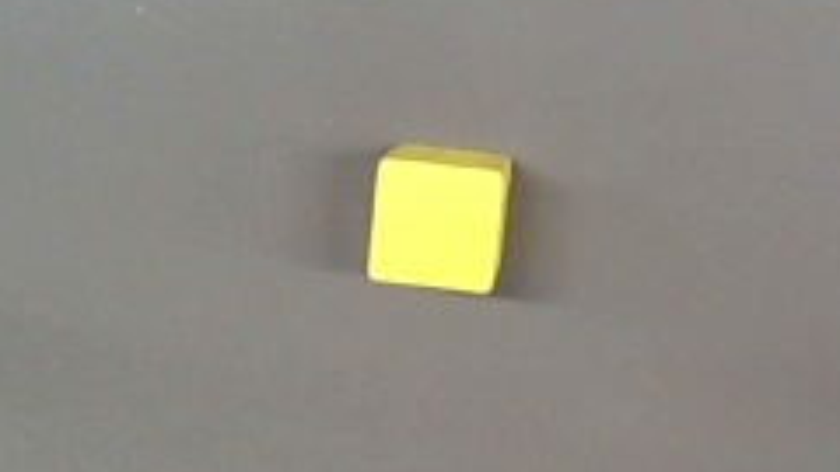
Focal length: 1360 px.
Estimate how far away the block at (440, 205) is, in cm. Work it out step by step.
Real size ≈ 5.5 cm
Edges: (431, 288), (447, 149)
Size in the image = √((447 − 431)² + (288 − 149)²) = 140 px
Depth = focal length × real size ÷ size in the image = 1360 × 5.5 ÷ 140 = 53.4 cm
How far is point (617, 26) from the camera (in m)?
0.564
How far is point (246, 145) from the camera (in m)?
0.575
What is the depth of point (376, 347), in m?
0.588
